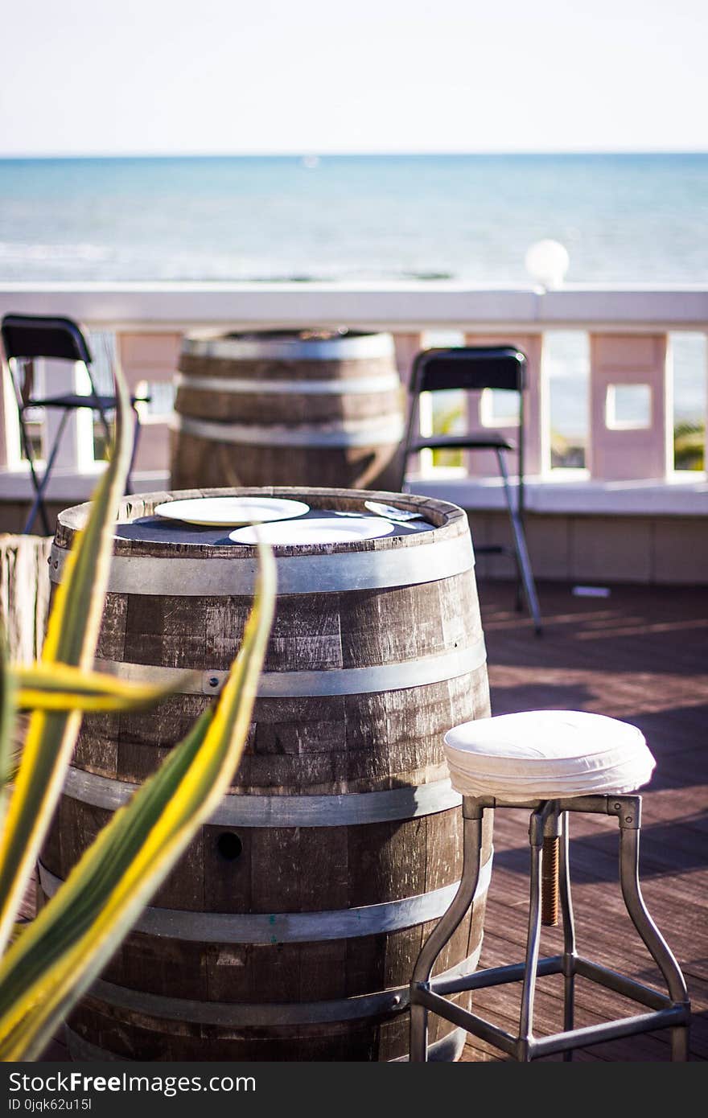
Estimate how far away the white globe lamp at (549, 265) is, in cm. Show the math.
Endpoints: (547, 239), (547, 290)
Real size ≈ 22.2 cm
Size in the image = 290 − 239 = 51 px
Focal length ≈ 1370 px
Distance from the camera = focal length × real size ÷ size in the image = 1370 × 22.2 ÷ 51 = 596.4 cm
